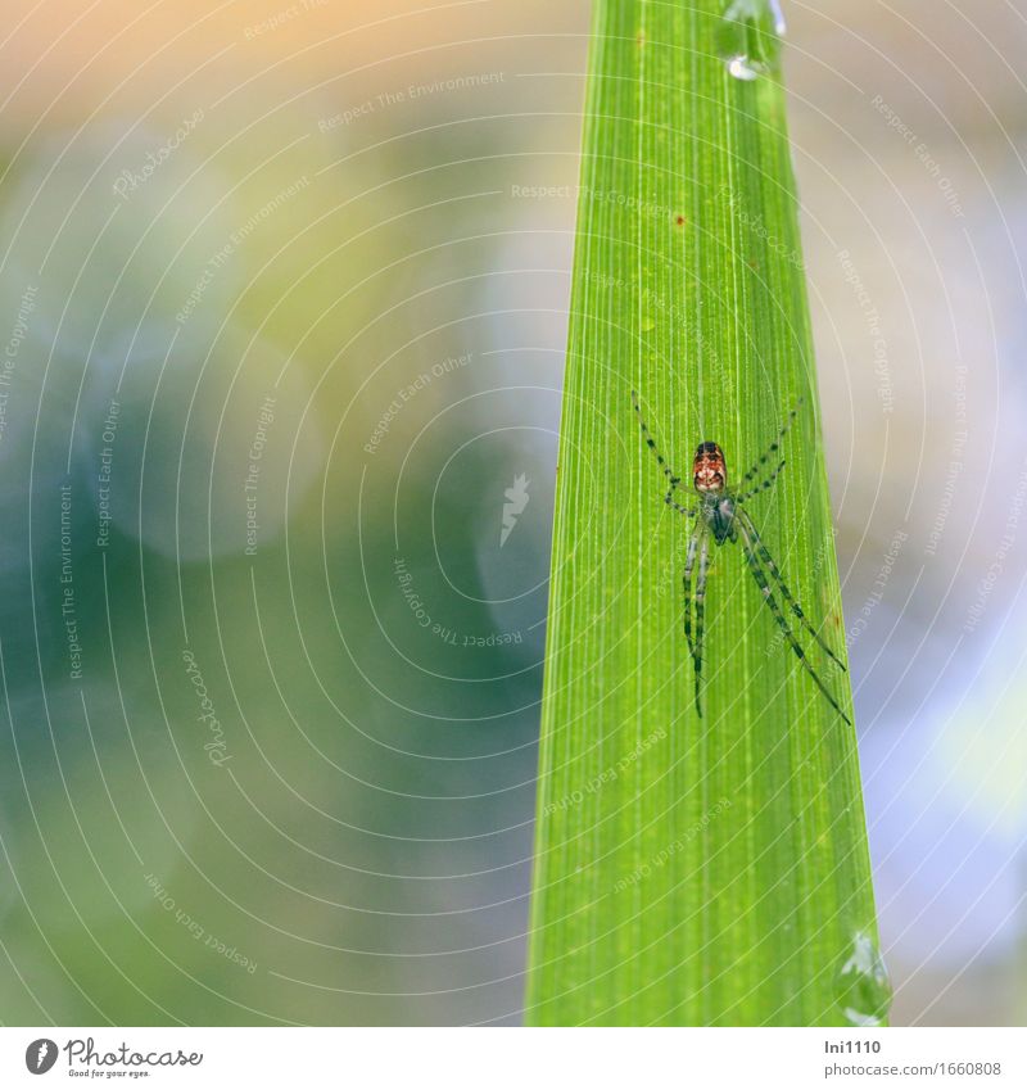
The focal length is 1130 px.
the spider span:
2 centimetres.
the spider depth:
6 centimetres.
